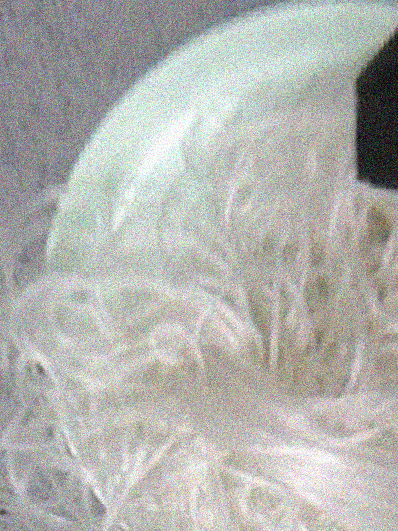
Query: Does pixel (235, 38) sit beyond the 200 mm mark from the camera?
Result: Yes.
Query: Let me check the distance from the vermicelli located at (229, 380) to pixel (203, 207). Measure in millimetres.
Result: 88 mm.
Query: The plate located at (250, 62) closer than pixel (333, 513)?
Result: No.
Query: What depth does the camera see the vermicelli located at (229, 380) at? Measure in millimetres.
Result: 246 mm.
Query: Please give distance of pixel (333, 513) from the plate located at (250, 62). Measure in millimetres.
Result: 139 mm.
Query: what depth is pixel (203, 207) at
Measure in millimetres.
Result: 320 mm.
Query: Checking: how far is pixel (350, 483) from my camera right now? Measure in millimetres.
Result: 236 mm.
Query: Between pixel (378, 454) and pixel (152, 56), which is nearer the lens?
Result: Pixel (378, 454).
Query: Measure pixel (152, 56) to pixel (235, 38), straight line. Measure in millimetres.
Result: 38 mm.
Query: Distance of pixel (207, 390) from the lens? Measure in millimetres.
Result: 249 mm.
